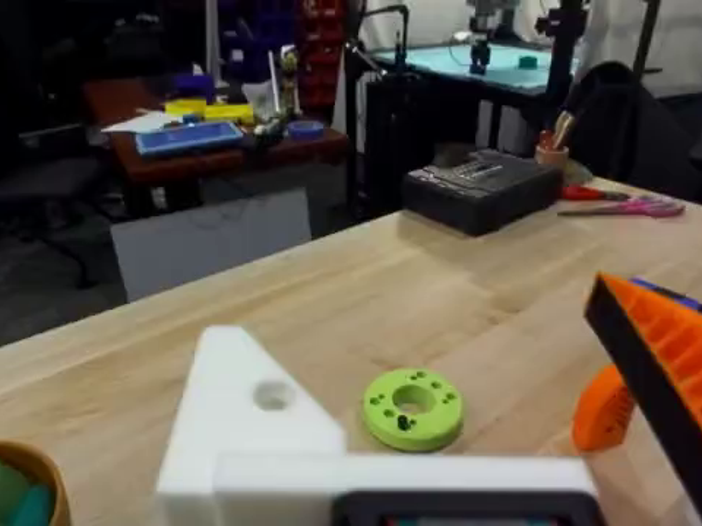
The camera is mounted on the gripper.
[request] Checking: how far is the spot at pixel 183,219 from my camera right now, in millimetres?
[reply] 1601 mm.
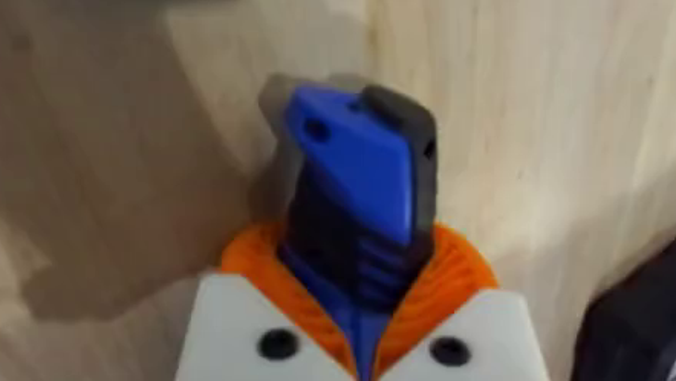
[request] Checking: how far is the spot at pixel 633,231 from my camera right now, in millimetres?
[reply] 377 mm.
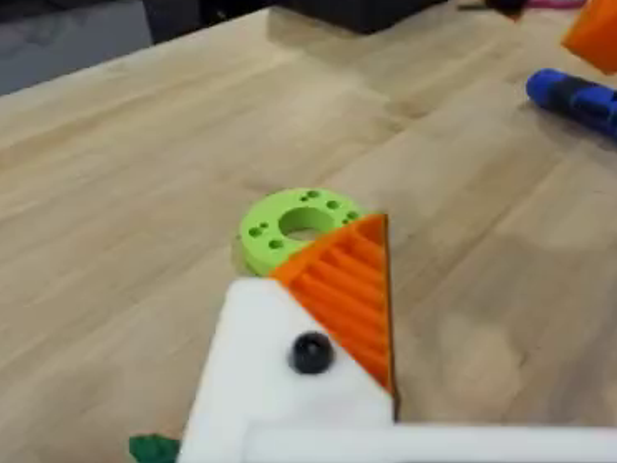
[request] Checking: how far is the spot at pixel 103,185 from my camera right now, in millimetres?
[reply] 495 mm.
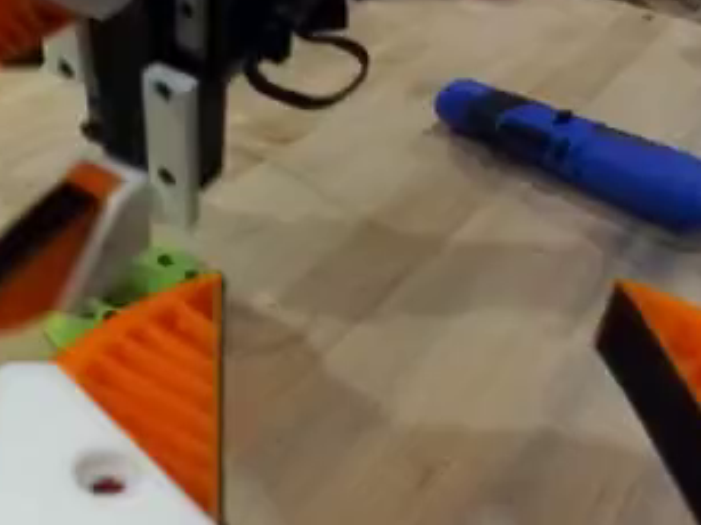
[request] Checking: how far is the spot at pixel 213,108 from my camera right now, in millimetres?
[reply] 320 mm.
